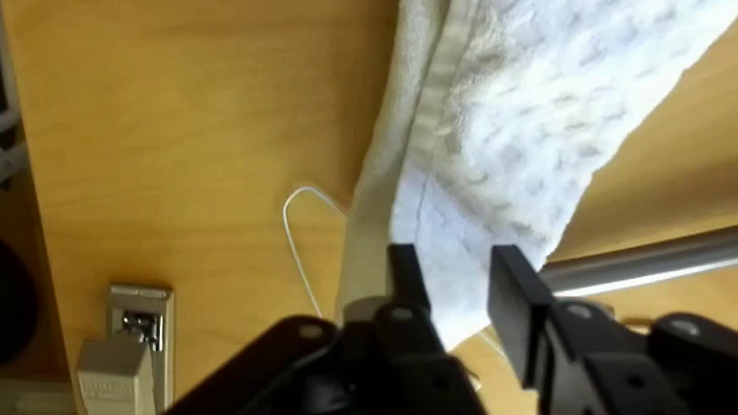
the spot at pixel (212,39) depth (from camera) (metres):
0.220
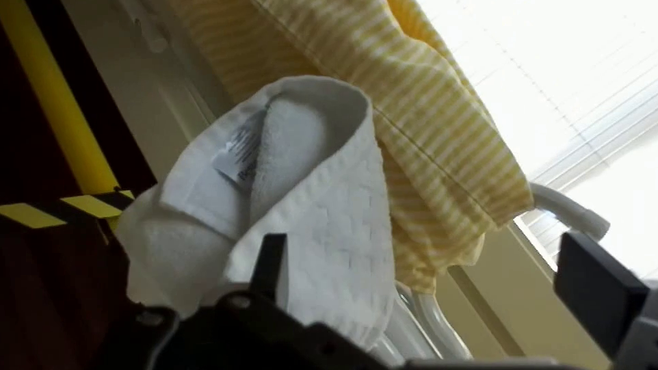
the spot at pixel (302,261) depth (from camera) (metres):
0.223
